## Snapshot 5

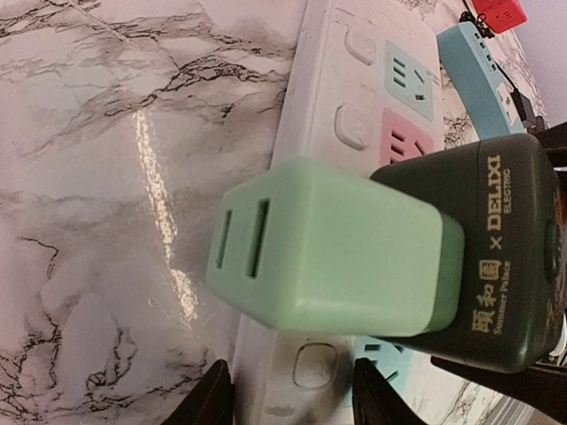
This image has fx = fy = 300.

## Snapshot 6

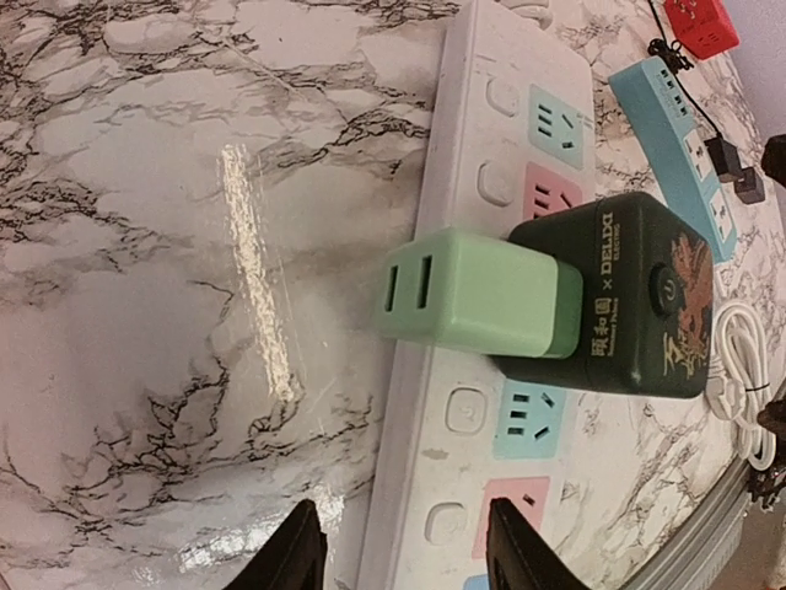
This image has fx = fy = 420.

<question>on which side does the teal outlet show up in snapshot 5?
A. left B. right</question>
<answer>B. right</answer>
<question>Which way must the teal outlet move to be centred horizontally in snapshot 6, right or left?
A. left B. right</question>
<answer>A. left</answer>
